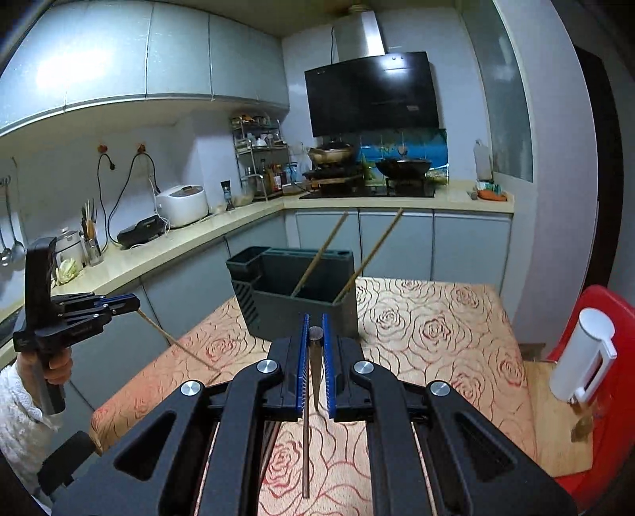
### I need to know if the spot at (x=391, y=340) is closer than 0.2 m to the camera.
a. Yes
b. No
b.

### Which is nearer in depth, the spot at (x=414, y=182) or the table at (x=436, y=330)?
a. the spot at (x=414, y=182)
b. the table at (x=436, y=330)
b.

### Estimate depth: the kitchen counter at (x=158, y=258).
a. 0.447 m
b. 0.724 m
b.

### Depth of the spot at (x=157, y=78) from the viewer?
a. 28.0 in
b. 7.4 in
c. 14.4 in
a.

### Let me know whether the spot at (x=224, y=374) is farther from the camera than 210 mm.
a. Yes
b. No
a.

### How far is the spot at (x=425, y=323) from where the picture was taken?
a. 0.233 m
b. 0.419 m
b.

